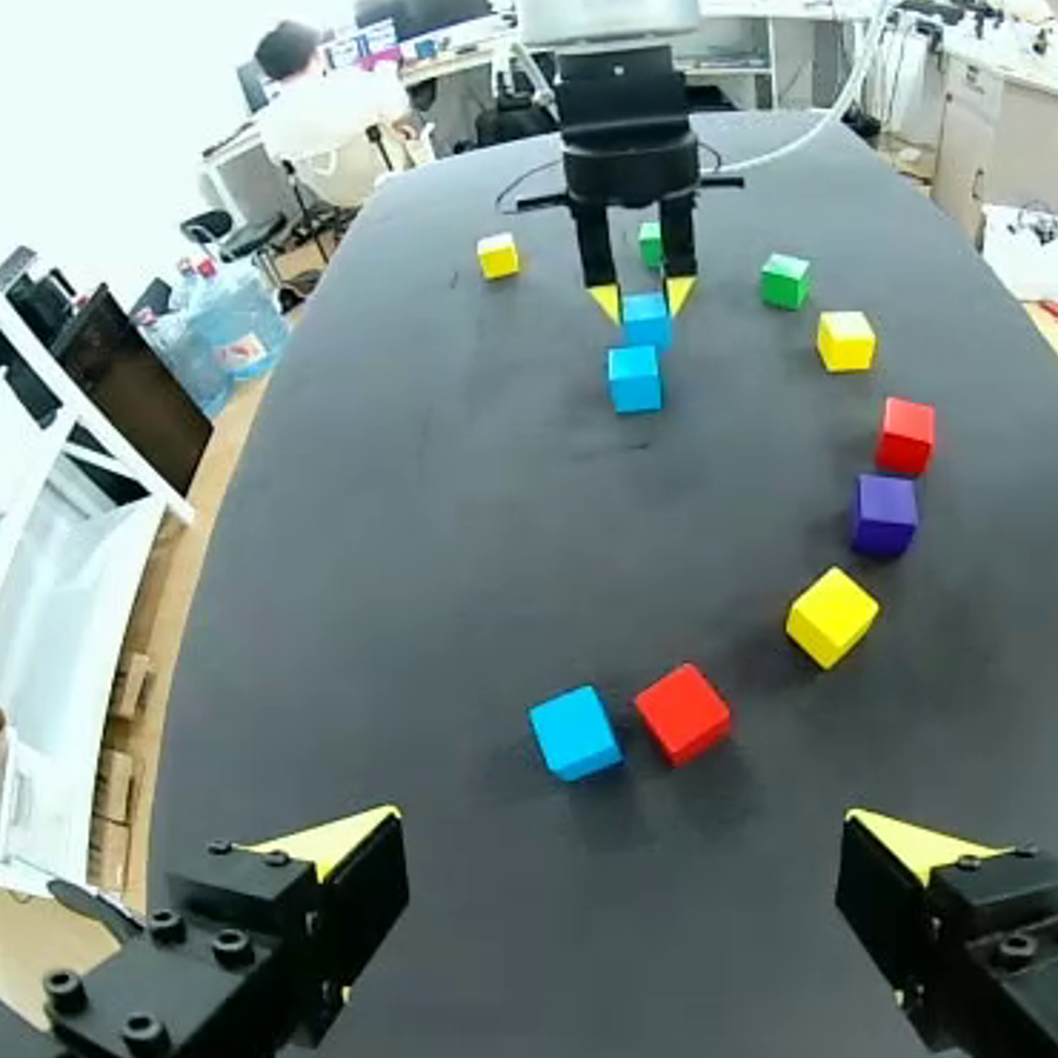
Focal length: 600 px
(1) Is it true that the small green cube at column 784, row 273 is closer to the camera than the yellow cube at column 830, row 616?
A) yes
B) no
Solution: B
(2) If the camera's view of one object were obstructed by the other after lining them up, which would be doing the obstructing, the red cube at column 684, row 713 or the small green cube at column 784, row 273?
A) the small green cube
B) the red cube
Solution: B
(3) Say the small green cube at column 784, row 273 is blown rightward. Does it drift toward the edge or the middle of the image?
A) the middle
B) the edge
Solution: B
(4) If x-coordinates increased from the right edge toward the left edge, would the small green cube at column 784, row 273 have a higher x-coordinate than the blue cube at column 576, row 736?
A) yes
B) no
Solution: B
